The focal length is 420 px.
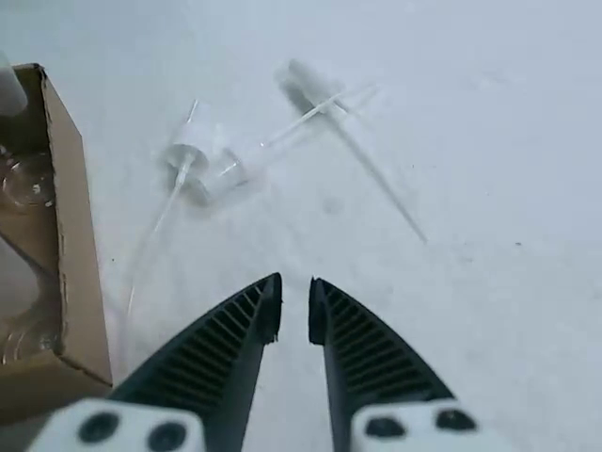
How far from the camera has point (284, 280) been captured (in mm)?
221

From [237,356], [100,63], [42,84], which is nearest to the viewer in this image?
[237,356]

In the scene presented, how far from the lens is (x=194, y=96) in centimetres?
28.3

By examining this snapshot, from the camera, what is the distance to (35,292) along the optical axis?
20.8 cm

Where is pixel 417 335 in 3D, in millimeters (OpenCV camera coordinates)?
(53, 54, 209)

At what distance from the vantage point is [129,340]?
202 millimetres

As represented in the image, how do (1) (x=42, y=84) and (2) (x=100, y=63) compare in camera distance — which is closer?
(1) (x=42, y=84)

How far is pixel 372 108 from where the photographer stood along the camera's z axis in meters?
0.28

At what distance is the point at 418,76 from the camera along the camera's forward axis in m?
0.30

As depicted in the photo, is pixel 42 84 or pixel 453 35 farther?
pixel 453 35

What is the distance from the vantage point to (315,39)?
12.54 inches

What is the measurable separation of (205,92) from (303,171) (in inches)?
3.62

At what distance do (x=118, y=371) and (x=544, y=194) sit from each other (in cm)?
25.0

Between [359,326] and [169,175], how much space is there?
179 millimetres

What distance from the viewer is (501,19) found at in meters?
0.34

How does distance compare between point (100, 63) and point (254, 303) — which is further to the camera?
point (100, 63)

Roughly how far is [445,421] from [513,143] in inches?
9.53

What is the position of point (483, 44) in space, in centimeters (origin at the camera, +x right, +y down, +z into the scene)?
(13.2, -13.8, 32.4)

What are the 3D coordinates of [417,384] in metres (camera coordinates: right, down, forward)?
(0.022, 0.032, 0.087)

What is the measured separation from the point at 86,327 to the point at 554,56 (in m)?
0.36

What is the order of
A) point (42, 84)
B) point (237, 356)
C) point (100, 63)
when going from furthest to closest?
point (100, 63) → point (42, 84) → point (237, 356)

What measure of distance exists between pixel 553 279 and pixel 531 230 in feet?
0.10

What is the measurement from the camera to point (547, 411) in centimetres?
19.4
